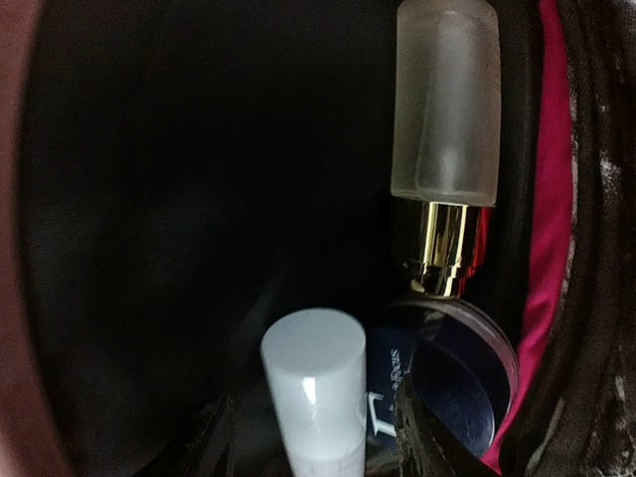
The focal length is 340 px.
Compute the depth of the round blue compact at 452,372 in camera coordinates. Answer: 8.8 centimetres
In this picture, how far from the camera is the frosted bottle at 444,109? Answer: 9.6 centimetres
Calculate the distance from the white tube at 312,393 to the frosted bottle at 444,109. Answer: 9.3 centimetres
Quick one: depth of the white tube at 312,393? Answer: 8.8 centimetres
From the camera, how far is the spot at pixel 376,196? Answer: 11.1 centimetres
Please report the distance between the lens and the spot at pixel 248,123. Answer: 7.7 centimetres
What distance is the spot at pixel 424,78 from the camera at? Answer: 9.6 centimetres
